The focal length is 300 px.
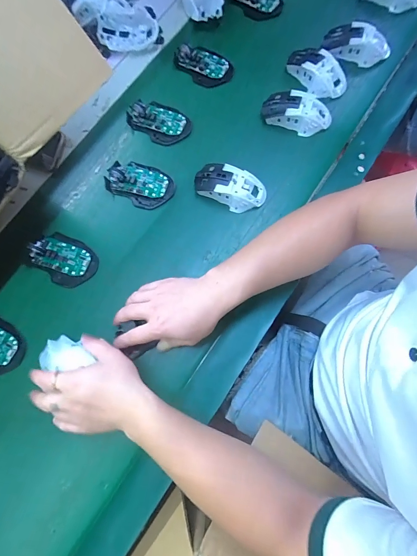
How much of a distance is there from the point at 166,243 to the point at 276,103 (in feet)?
0.986

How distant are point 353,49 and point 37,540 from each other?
893 mm

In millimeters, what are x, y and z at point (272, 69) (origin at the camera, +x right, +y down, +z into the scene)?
(129, -420, 604)

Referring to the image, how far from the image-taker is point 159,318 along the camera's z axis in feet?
1.223

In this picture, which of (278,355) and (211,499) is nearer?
(211,499)

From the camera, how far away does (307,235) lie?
1.247 feet

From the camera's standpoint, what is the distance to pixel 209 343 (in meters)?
0.462

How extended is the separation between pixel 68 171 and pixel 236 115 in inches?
12.60

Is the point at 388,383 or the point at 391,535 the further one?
the point at 388,383

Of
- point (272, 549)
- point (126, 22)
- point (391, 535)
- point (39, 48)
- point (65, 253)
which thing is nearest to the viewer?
point (391, 535)

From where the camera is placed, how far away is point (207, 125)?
0.545m

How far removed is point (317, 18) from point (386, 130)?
323 millimetres

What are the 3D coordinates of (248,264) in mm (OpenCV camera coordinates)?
(51, -17, 379)

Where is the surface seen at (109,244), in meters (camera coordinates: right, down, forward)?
(-0.161, -0.055, 0.488)

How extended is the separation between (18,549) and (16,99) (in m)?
0.570

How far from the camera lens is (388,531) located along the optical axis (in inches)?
9.20

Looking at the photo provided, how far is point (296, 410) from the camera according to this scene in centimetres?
48.3

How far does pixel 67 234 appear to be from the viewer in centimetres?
49.5

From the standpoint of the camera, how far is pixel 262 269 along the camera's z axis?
0.380m

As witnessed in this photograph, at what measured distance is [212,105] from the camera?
551mm

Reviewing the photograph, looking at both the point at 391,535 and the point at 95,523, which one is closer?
the point at 391,535

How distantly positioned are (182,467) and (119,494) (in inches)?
6.04

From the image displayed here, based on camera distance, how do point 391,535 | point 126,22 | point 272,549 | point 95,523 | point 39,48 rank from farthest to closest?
1. point 126,22
2. point 95,523
3. point 39,48
4. point 272,549
5. point 391,535
